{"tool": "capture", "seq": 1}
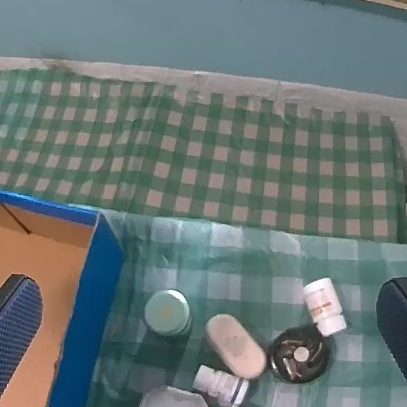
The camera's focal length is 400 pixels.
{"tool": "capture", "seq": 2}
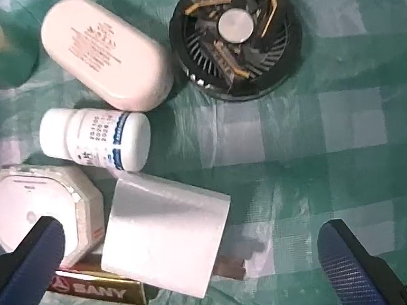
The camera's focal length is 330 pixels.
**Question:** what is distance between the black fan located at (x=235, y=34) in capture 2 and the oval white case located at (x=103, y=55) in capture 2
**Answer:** Going straight from the black fan located at (x=235, y=34) in capture 2 to the oval white case located at (x=103, y=55) in capture 2 covers 0.059m.

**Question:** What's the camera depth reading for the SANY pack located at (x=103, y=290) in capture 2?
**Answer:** The range from the camera to the SANY pack located at (x=103, y=290) in capture 2 is 0.152m.

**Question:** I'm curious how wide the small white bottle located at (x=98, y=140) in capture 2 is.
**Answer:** Edge to edge, the small white bottle located at (x=98, y=140) in capture 2 spans 0.026m.

